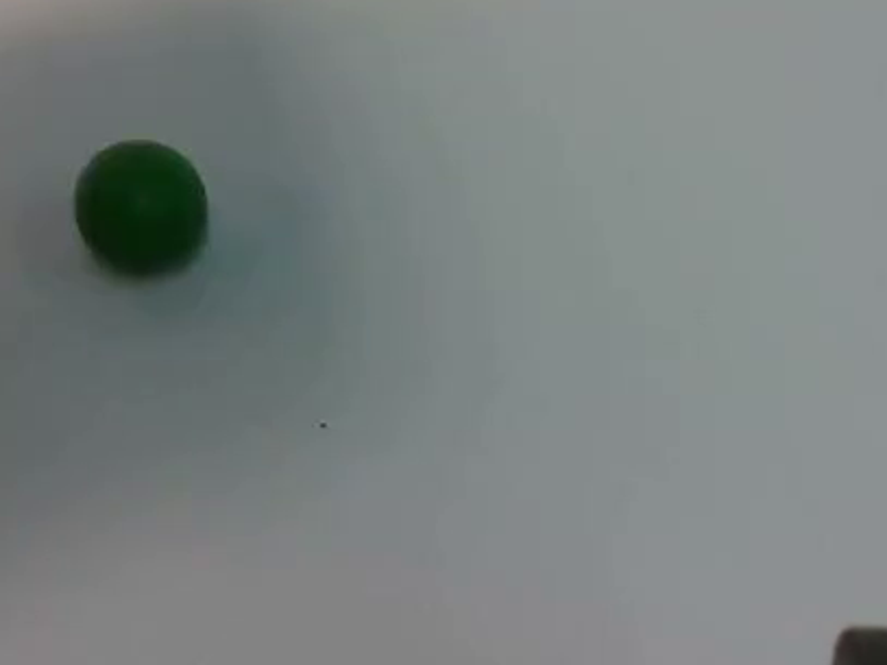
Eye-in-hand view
Edge to edge, how wide is the ball?
(a) 20 mm
(b) 42 mm
(b)
Depth of the ball from the viewer?
(a) 435 mm
(b) 909 mm
(a)
